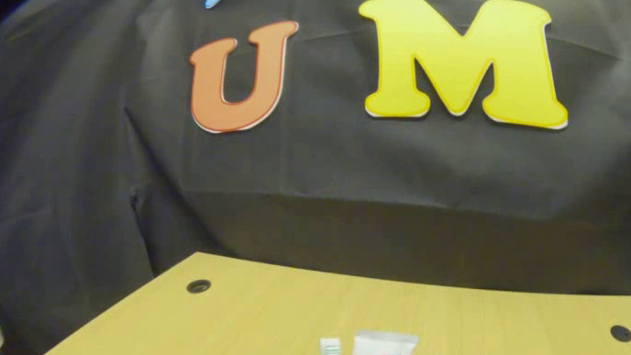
(1) From this vantage point, how far off is the spot at (562, 195)? Write numbers in words.
Solution: Three hundred seventy millimetres.
(2) Next: depth of the spot at (179, 186) minus depth of the spot at (481, 56). Write numbers in words.
Solution: Two hundred eighty-four millimetres.
(3) Could you check which is nearer to the camera, the spot at (329, 88) or the spot at (337, 300)?
Solution: The spot at (337, 300).
(4) Compute the depth of the spot at (494, 94) in camera coordinates. Write numbers in words.
Solution: Four hundred twenty-six millimetres.
(5) Tell me if the spot at (250, 311) is beyond 320 millimetres from the camera. Return a boolean.
Solution: True
(6) What is the true 3D distance from the spot at (494, 94) to the spot at (337, 300)? Write numbers in words.
Solution: Four hundred ninety-eight millimetres.
